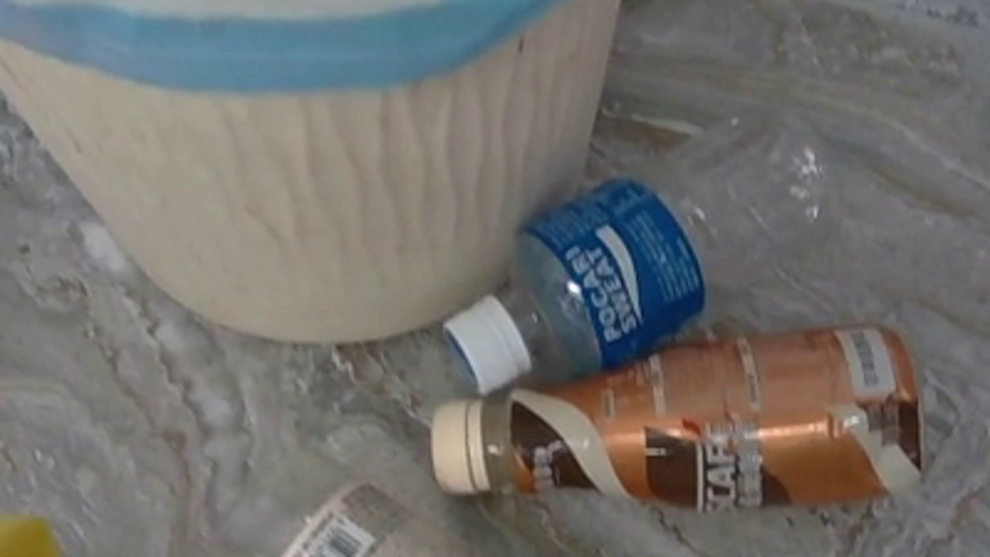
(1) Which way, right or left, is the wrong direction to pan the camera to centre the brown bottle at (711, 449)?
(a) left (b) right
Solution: a
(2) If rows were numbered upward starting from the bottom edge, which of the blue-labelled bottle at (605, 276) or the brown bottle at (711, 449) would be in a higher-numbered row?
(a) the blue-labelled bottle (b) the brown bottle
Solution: a
